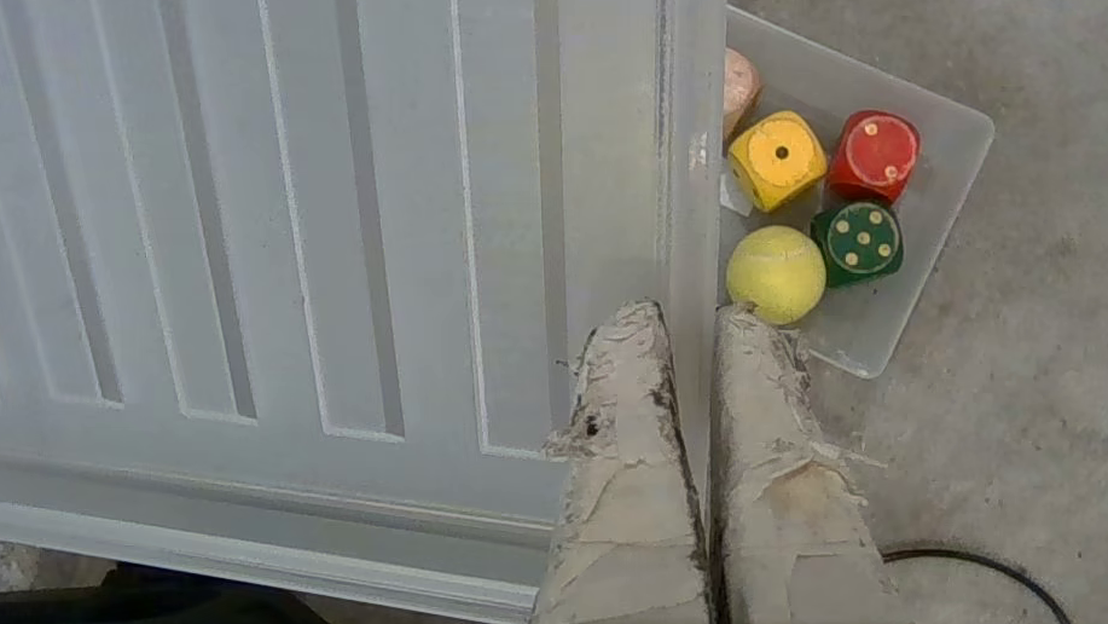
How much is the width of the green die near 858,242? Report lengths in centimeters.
roughly 5.2cm
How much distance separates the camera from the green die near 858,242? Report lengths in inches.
I'd estimate 19.7in.
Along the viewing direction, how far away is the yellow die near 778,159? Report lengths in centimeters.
Close to 50.5cm.
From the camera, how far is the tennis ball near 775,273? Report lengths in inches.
I'd estimate 19.7in.
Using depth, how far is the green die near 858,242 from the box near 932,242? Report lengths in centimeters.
Approximately 4.5cm.
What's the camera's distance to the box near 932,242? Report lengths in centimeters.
Around 48.0cm.
